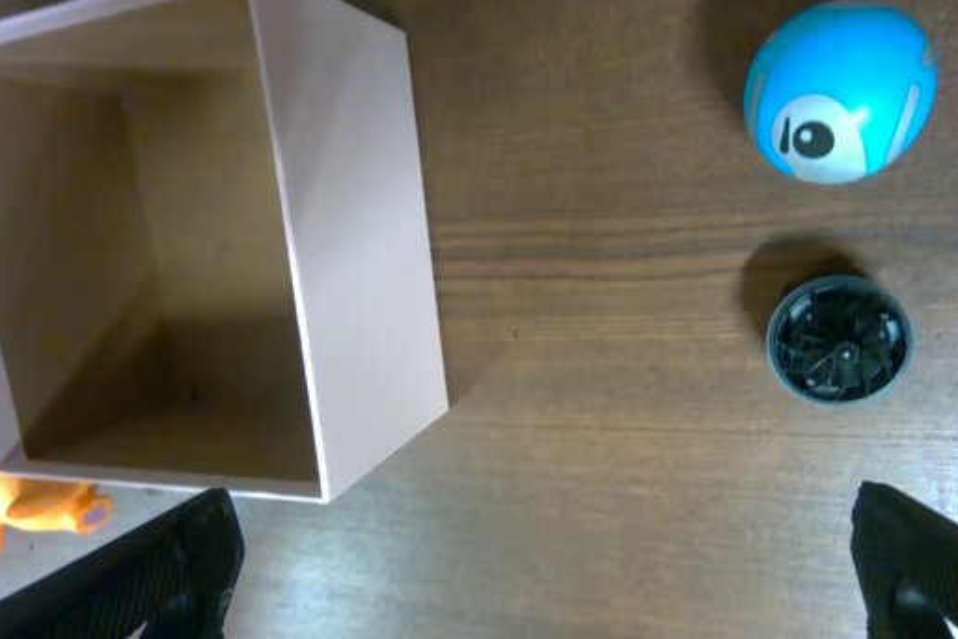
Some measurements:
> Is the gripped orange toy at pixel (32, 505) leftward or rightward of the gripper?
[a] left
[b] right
[a] left
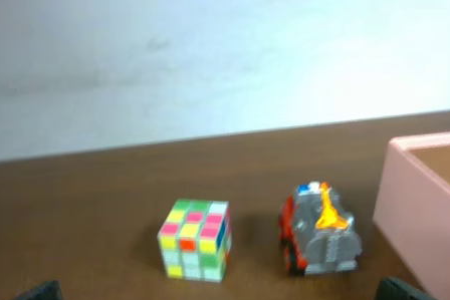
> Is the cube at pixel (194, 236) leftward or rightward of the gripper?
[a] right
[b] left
[b] left
